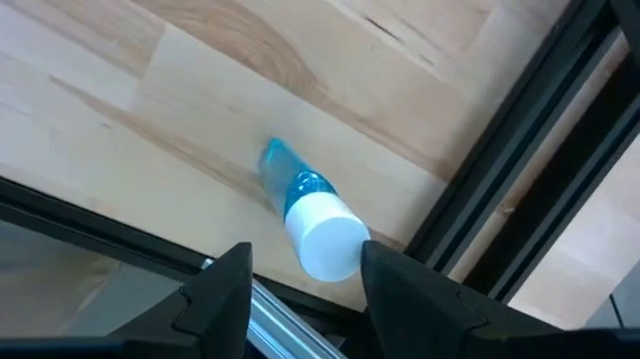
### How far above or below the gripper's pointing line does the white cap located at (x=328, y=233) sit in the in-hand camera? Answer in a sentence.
The white cap located at (x=328, y=233) is 1.0 centimeters up.

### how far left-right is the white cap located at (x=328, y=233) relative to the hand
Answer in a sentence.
My estimate is 0.3 centimeters right.

